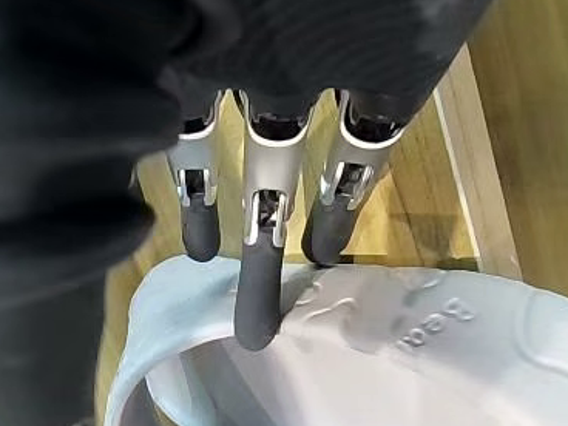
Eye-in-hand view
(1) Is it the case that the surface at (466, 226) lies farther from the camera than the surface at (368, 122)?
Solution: Yes
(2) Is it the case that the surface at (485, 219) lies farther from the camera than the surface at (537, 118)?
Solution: No
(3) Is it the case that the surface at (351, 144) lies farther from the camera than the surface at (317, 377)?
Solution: No
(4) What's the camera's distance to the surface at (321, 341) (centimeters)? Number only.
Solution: 13.1
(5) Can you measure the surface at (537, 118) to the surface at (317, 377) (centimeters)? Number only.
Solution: 16.2
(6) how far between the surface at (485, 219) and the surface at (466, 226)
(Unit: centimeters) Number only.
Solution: 0.6
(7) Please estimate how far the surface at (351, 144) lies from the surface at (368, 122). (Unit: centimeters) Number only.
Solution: 0.6
